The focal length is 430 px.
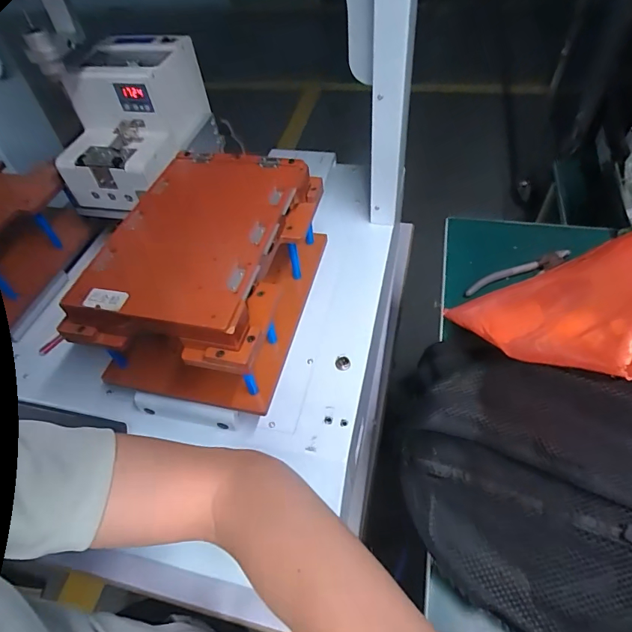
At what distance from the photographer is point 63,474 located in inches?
10.36

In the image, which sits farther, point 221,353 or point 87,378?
point 87,378

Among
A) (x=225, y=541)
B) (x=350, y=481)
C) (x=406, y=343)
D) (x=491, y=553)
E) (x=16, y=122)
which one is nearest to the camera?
(x=225, y=541)

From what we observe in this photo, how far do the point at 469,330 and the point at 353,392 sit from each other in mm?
147

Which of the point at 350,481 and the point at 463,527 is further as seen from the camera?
the point at 350,481

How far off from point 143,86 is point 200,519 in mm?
489

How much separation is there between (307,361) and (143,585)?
0.369m

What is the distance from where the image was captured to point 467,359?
1.476 feet

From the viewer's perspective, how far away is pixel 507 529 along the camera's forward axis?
1.206 ft

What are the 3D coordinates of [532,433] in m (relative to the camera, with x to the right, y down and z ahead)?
(0.197, 0.107, 0.393)

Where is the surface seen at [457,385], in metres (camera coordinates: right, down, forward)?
(0.141, 0.069, 0.429)

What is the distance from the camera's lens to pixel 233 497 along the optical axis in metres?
0.288

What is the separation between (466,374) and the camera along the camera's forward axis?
43.2 centimetres

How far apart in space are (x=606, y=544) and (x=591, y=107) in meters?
1.686

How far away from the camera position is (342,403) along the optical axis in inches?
19.18

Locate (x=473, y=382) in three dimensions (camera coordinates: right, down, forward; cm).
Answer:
(15.5, 6.5, 42.6)

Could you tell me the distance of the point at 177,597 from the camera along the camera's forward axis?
56.0 cm

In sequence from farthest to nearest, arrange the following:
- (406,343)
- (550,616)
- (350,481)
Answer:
(406,343), (350,481), (550,616)

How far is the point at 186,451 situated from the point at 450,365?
27.5 cm

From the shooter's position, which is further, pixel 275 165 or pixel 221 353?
pixel 275 165

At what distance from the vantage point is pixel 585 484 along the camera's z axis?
0.367 meters

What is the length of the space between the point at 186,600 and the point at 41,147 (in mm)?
772

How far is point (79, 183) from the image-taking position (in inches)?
22.03
